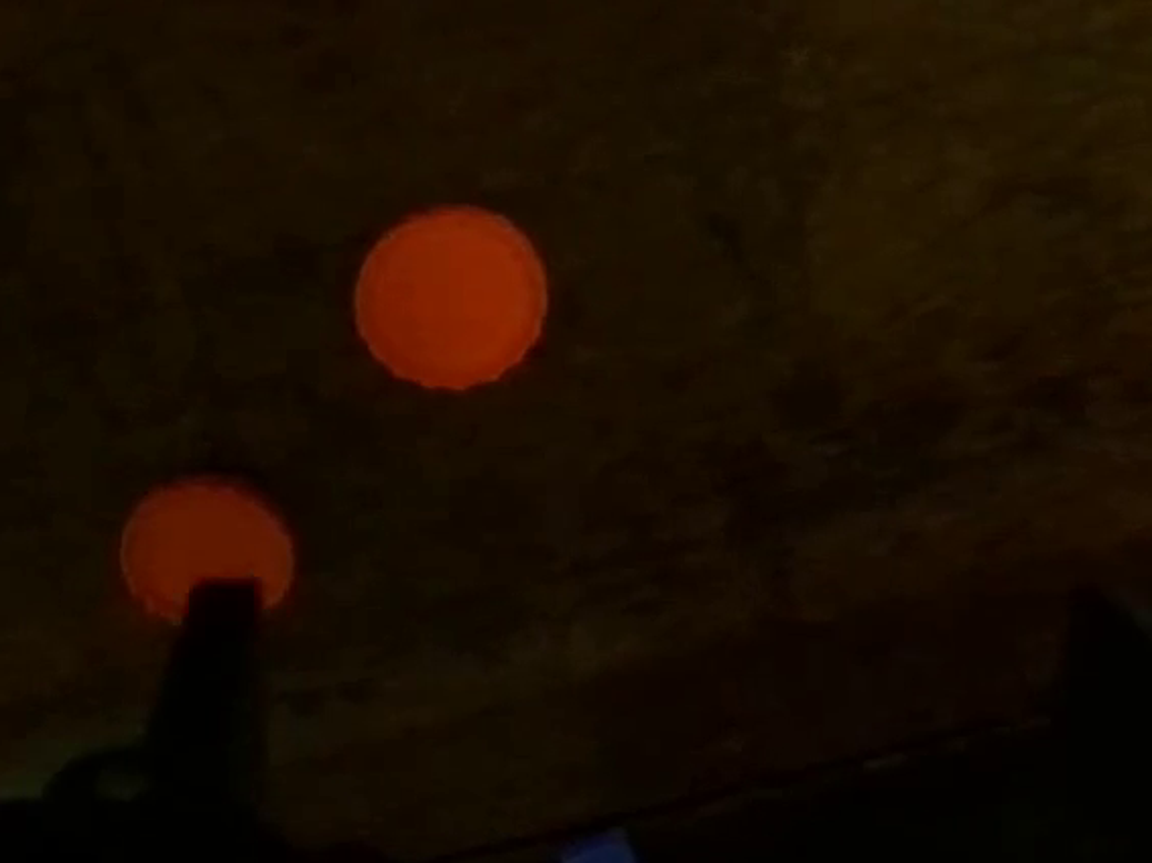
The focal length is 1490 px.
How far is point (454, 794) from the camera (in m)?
0.31
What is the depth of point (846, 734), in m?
0.30
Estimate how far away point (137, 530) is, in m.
0.27
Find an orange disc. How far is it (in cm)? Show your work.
Pixel: (452, 281)
Endpoints: (356, 297), (547, 297)
Apparent size = 547 - 356 = 191 px
True size ≈ 3.1 cm
Distance = focal length × true size / apparent size = 1490 × 3.1 / 191 = 24.2 cm
